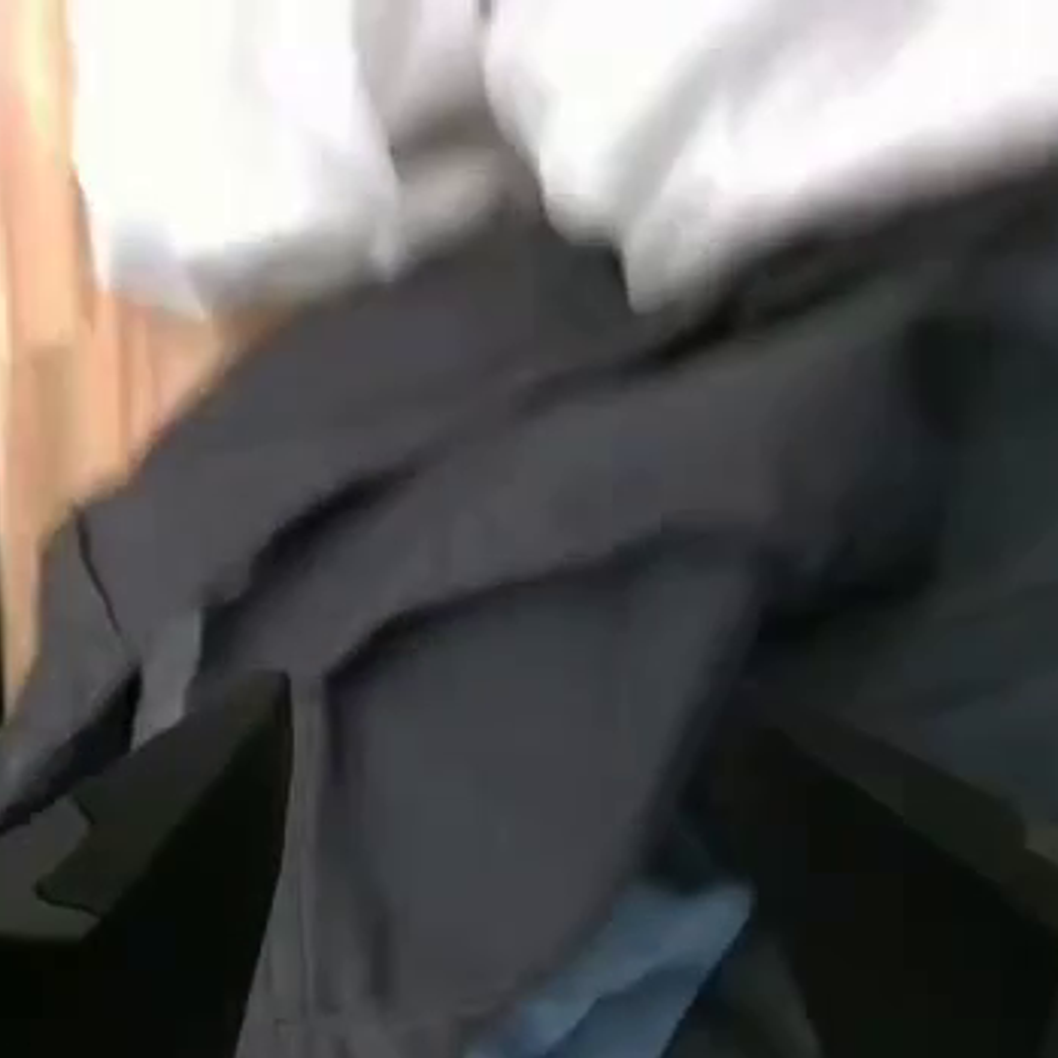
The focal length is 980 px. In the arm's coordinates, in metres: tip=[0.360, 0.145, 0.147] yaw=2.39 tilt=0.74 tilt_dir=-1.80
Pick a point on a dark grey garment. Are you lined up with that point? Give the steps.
Dark grey garment: pixel (601, 577)
Where the gripper would land if lowered vertically: (629, 746)
Error right in the picture ≈ -0.004 m
Error up in the picture ≈ 0.029 m
Picture right, in the arm's axes = (cos(yaw), sin(yaw)) = (cos(2.39), sin(2.39)) = (-0.731, 0.683)
Picture up, in the arm's axes = (-sin(yaw), cos(yaw)) = (-0.683, -0.731)
Move = error right * picture right + error up * picture up = -0.004 * (-0.731, 0.683) + 0.029 * (-0.683, -0.731) = (-0.017, -0.024) m
New position = tip + move = (0.360, 0.145) + (-0.017, -0.024) = (0.343, 0.121) m
Length of the move = sqrt((-0.017)^2 + (-0.024)^2) = 0.029 m
Lined up (within 0.02 m)? 0.029 >= 0.02, so no
